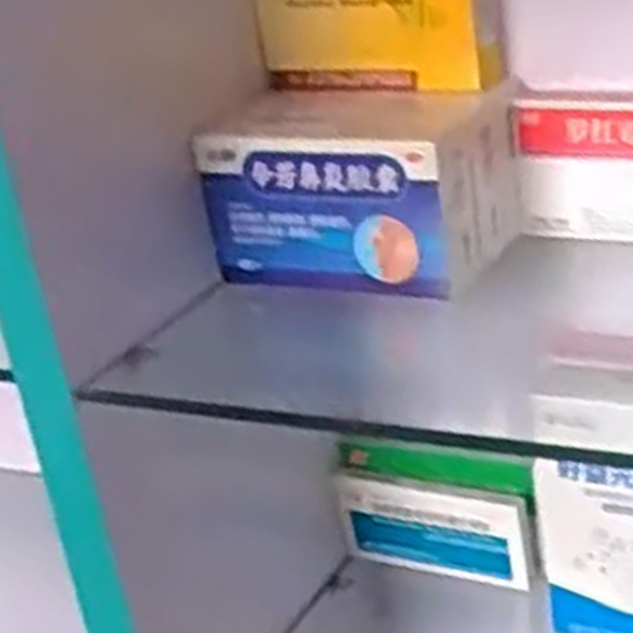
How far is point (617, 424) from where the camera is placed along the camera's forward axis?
66.9 cm

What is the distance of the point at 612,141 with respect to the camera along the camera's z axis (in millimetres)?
669

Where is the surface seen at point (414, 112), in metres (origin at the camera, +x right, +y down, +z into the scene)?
(0.052, -0.106, 0.691)

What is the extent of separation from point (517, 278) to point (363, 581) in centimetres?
24.6

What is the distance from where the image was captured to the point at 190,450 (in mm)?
681

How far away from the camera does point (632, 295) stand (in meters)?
0.72

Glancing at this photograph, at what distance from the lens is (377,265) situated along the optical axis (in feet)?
2.17

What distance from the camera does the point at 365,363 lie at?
0.75 m

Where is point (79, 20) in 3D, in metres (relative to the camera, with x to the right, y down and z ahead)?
(-0.102, -0.129, 0.603)

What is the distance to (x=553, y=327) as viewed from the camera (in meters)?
0.74

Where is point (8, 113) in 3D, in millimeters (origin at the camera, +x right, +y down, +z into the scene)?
(-127, -83, 574)

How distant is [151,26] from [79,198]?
0.303ft

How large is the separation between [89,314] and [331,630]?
309 mm

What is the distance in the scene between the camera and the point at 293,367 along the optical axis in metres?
0.73

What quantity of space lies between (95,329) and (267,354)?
4.65 inches

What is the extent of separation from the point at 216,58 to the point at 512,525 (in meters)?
0.33

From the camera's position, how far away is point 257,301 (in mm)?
715

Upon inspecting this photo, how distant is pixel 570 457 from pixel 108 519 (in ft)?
0.78
